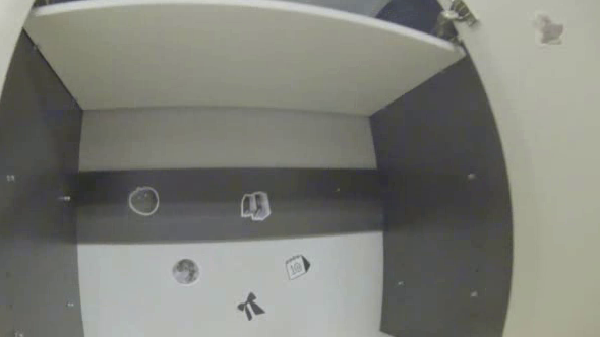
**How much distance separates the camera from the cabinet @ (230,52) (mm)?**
approximately 364 mm

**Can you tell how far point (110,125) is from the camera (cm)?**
approximately 46.1 cm

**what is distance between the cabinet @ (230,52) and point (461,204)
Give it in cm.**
approximately 37.0 cm

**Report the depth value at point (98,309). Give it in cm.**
approximately 39.2 cm

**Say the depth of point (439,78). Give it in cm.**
approximately 44.1 cm

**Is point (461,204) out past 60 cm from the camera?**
no

